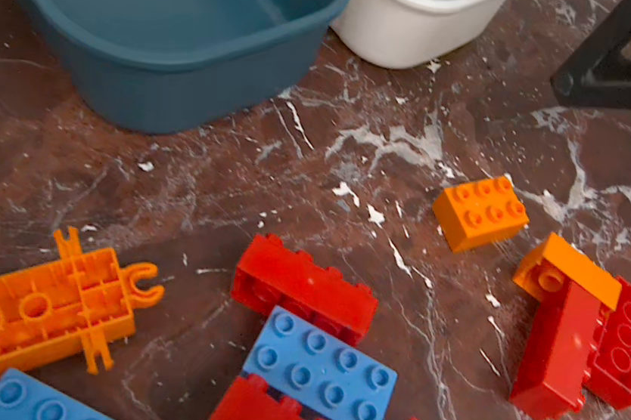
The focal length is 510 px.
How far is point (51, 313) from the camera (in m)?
0.199
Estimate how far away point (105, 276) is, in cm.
22.1
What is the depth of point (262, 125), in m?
0.304
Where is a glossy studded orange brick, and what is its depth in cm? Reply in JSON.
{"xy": [480, 213], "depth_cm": 29.9}
